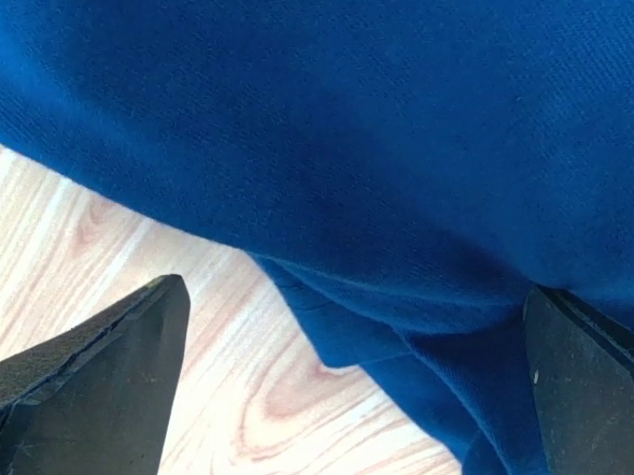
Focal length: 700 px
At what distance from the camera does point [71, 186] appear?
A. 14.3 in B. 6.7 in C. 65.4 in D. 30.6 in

B.

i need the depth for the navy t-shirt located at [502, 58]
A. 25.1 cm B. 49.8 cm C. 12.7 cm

C.

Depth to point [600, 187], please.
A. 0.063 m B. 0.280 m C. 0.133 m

C.

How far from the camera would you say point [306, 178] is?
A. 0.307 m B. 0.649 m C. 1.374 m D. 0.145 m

D.

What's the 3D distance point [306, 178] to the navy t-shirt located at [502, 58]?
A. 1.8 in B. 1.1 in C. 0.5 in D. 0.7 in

A.

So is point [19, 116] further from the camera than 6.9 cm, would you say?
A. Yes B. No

A.

